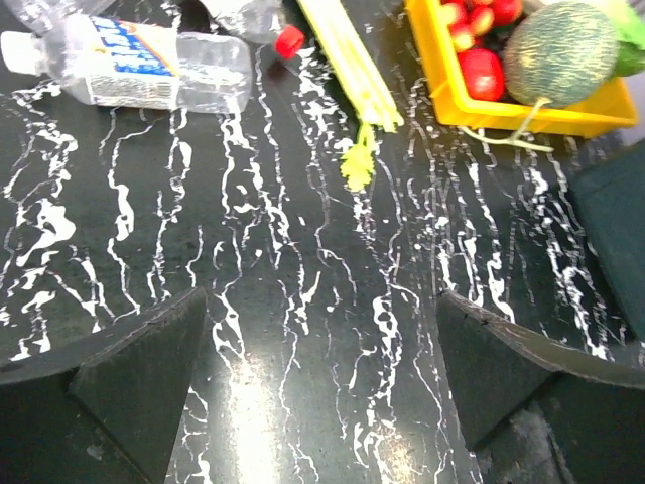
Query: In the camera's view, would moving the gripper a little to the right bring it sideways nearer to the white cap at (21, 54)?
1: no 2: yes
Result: 1
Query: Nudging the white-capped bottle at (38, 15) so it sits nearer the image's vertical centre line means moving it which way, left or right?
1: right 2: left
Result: 1
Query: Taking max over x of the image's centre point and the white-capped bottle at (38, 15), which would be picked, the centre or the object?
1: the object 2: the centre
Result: 2
